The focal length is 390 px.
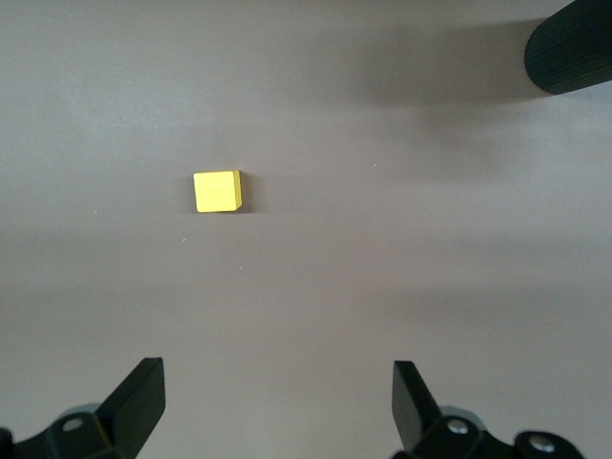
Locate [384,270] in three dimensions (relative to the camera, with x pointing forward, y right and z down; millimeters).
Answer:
(545, 110, 58)

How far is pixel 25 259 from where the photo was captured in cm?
56.6

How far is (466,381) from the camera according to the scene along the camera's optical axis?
569 mm

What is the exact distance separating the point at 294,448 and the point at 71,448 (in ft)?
1.91

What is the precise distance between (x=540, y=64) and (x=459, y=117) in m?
0.10

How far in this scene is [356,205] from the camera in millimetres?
530

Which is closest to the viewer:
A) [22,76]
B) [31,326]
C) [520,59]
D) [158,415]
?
[158,415]

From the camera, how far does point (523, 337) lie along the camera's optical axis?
553 mm

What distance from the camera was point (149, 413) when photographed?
137 millimetres

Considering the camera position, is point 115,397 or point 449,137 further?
point 449,137

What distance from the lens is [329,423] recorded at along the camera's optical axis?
23.30 inches

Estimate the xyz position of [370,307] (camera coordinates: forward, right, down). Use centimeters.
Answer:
(55.5, 9.2, 11.0)

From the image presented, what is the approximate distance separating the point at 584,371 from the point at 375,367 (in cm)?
30.1

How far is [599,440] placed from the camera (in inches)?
22.66

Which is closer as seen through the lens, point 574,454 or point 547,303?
point 574,454

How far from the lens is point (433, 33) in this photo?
1.599 ft

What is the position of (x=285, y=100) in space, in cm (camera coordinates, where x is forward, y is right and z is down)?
(51.0, -2.6, -16.9)

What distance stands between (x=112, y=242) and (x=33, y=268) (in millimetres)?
129

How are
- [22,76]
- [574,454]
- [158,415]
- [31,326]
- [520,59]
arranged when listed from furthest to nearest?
[31,326] > [22,76] > [520,59] > [158,415] > [574,454]

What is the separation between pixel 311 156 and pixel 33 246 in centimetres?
42.1

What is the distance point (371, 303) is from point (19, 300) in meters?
0.52

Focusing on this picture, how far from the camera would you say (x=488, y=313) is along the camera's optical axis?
549mm

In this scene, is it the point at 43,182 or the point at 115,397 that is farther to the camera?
the point at 43,182
